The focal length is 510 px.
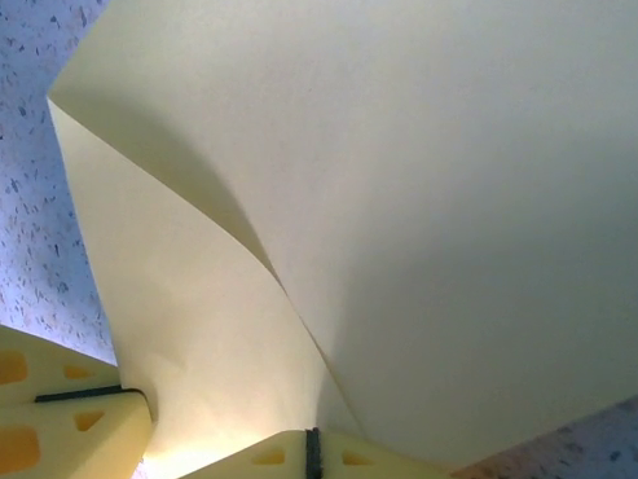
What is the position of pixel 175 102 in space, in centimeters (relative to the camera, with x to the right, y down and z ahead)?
(-2.8, -2.7, 10.0)

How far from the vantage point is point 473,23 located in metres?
0.063

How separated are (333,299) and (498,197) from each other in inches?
1.24

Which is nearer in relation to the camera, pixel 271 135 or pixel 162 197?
pixel 271 135

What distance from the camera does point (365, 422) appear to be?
3.34 inches

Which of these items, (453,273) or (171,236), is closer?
(453,273)

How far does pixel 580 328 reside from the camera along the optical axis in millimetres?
62

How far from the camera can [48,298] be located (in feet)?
0.539

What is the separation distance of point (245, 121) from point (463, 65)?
39 mm

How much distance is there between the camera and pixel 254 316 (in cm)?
9.5

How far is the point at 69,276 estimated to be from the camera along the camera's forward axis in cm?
15.2

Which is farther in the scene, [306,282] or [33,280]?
[33,280]

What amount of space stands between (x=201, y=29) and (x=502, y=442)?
0.277 ft

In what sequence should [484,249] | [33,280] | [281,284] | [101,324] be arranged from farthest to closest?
[33,280] > [101,324] > [281,284] > [484,249]

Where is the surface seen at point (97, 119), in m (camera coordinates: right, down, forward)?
(-0.051, -0.027, 0.117)

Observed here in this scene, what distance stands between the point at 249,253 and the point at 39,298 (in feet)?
0.370

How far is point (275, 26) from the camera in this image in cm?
8.0

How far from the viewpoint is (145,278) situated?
0.374 ft

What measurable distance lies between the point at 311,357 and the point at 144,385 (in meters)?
0.044

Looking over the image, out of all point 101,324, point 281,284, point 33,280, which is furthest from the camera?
point 33,280

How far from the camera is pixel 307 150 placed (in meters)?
0.081

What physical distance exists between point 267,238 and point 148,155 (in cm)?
3.7

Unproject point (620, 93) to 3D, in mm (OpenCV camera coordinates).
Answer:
(33, -16, 56)
